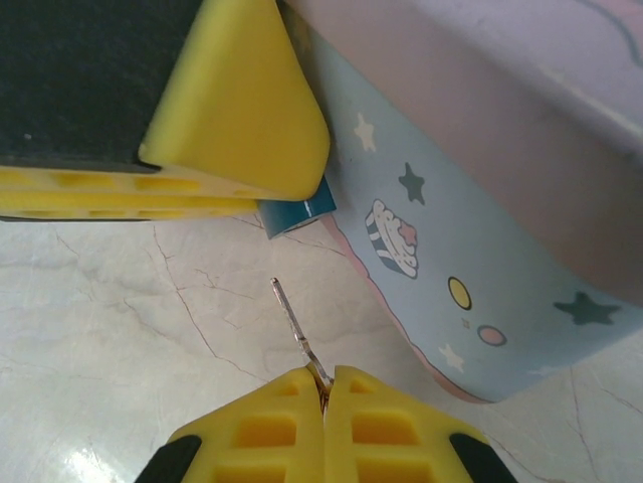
Prompt: Between the surface at column 214, row 385 and the surface at column 619, row 455, what's the distance? [m]
Response: 0.125 metres

Prompt: distance from the surface at column 201, row 405 to the surface at column 328, row 442? [m]
Response: 0.085 metres

Prompt: Depth of the surface at column 514, row 399 from the viewer? [m]
Response: 0.122 metres

Prompt: At what distance from the camera does the surface at column 169, row 206 appear? [m]
Response: 0.085 metres

Prompt: Tell me the distance between the camera and the surface at column 201, row 405. [m]
Response: 0.133 metres

